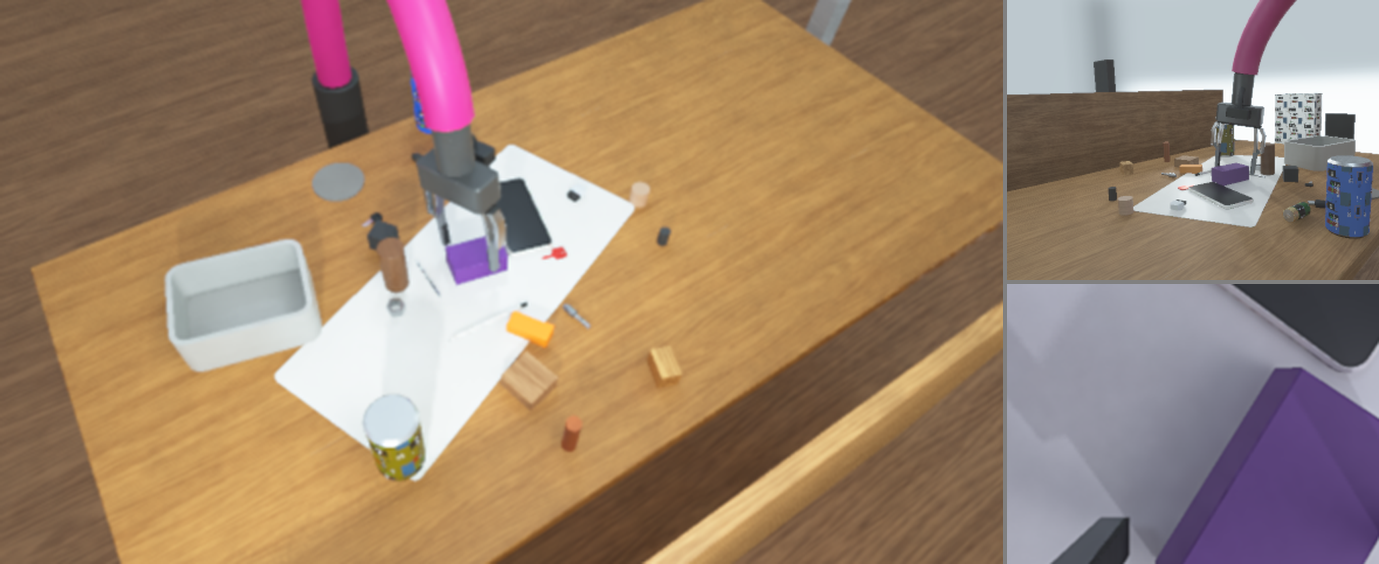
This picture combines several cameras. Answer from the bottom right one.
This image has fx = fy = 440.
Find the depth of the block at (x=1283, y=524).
13.7cm
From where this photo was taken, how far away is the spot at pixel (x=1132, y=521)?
17.4cm
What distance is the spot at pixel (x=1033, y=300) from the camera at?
16.3cm
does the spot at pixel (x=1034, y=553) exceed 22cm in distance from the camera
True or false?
false
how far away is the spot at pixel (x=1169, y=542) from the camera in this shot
17.0cm
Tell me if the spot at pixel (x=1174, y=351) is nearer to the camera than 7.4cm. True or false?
false
